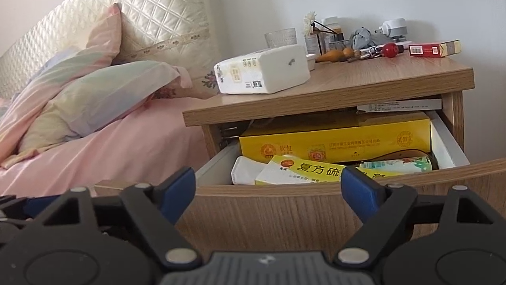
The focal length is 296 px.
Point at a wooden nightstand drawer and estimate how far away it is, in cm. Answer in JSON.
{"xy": [302, 211], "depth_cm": 18.1}
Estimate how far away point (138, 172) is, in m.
0.436
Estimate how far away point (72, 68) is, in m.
0.601
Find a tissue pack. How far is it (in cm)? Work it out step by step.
Location: (263, 69)
Endpoints: (257, 52), (268, 93)
Apparent span = √((268 - 257)² + (93 - 52)²) = 42 px
True span ≈ 5.8 cm
Distance = focal length · true span / apparent span = 296 · 5.8 / 42 = 40.9 cm
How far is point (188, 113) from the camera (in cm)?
42.0
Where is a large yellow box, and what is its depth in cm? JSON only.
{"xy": [334, 138], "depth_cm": 39.3}
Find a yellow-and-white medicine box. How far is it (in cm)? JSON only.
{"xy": [302, 171], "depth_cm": 31.9}
